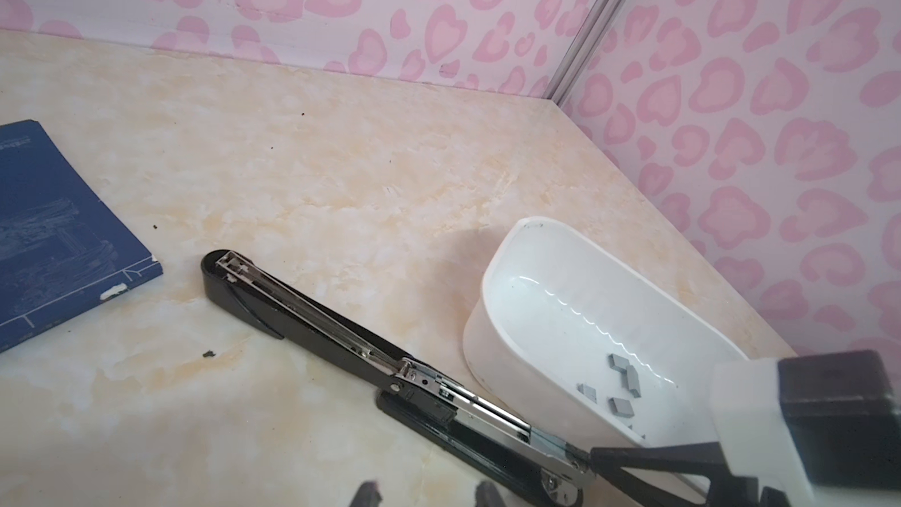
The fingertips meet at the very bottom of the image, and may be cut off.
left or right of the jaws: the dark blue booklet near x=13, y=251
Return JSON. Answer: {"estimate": "left"}
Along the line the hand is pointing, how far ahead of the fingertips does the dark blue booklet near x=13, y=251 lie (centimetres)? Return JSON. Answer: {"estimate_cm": 14.5}
